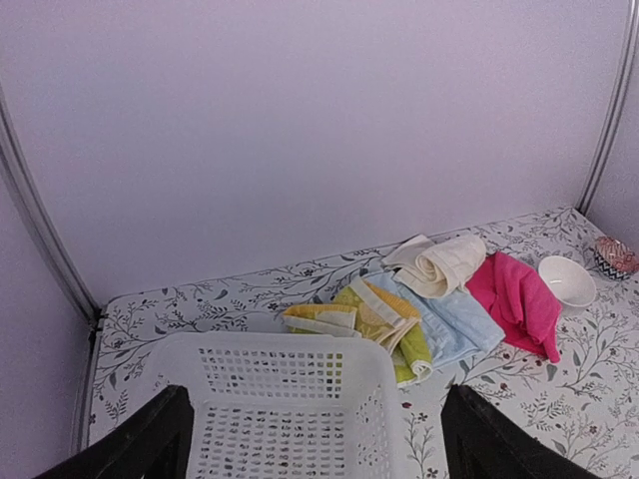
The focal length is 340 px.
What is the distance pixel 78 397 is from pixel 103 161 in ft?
1.20

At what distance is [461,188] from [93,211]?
63.7 centimetres

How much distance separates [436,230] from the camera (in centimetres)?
65.1

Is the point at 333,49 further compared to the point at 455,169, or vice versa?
the point at 455,169

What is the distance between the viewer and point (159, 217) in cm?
47.8

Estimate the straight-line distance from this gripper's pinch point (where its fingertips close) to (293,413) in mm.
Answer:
336

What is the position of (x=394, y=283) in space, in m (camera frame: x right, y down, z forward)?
(0.121, 0.076, 0.511)

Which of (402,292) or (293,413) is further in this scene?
(402,292)

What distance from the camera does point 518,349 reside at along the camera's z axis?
43.2 cm

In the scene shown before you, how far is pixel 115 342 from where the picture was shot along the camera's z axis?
45.8 cm

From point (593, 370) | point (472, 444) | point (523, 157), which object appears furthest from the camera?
point (523, 157)

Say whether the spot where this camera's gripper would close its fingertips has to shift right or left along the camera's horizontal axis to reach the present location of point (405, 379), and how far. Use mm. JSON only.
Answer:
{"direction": "right", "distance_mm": 110}

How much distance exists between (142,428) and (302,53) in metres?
0.43

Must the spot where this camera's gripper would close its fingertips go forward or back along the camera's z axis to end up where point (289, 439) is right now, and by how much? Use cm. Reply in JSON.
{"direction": "forward", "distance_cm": 26.0}

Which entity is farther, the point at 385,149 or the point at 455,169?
the point at 455,169

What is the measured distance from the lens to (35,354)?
1.138 ft

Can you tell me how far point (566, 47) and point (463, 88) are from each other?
27.6 centimetres

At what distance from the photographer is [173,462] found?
0.08 m

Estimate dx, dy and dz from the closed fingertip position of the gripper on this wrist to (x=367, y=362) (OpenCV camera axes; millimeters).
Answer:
(55, 86, 251)

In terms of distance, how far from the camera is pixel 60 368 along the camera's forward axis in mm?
401

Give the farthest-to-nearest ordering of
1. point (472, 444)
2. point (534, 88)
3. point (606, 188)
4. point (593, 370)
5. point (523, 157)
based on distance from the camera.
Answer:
point (606, 188) > point (523, 157) > point (534, 88) > point (593, 370) > point (472, 444)

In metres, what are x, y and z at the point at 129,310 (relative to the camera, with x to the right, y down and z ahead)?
(-0.320, 0.130, 0.513)

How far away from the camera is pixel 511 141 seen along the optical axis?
0.57 m

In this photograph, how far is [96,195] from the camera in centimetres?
42.6

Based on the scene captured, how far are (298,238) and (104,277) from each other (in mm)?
351

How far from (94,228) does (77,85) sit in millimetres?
222

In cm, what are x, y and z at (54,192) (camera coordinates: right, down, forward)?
(-38.8, -6.3, 39.9)
